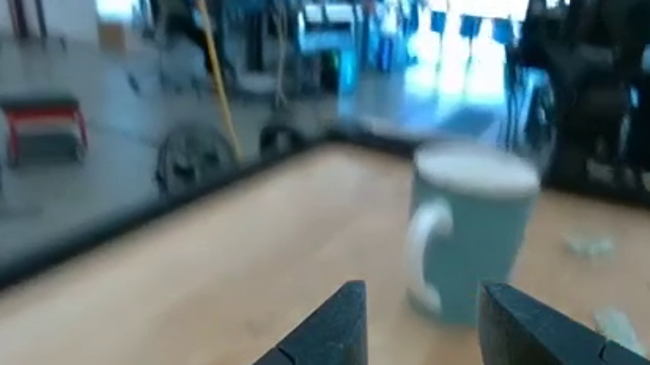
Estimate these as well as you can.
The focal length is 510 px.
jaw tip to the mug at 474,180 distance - 26 centimetres
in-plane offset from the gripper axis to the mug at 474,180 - 6 centimetres right and 5 centimetres down
